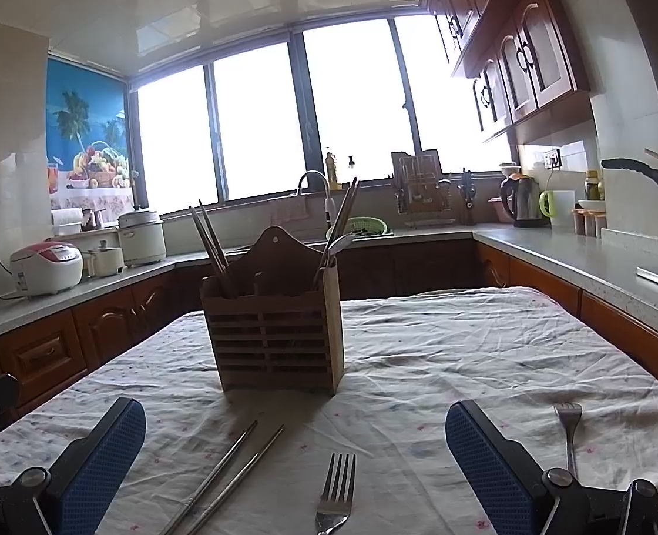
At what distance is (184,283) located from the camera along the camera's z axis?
1.72m

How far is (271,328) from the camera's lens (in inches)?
15.16

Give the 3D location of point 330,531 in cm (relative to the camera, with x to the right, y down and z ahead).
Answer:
(0.5, 16.9, 18.8)

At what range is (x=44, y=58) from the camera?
132.0cm

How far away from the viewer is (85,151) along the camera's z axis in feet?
6.19

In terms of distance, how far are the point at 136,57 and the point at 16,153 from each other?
4.237 ft

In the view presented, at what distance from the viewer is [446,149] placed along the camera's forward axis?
2.14 meters

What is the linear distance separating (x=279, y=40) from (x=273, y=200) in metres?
1.18

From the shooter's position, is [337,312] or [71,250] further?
[71,250]

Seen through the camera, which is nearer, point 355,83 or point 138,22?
point 138,22

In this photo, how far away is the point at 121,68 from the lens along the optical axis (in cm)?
213.8

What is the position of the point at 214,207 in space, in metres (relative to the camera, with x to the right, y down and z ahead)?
(-0.774, -0.415, 2.362)

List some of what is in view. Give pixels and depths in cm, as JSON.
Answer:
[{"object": "wooden utensil holder", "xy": [277, 327], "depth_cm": 38.3}, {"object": "fork", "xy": [321, 527], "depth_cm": 19.3}]

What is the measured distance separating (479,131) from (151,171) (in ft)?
7.59

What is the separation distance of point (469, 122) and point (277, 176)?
1328mm

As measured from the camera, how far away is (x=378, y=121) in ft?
7.19

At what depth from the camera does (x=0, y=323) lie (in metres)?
0.72

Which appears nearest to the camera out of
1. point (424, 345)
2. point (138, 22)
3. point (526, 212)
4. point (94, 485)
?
point (94, 485)
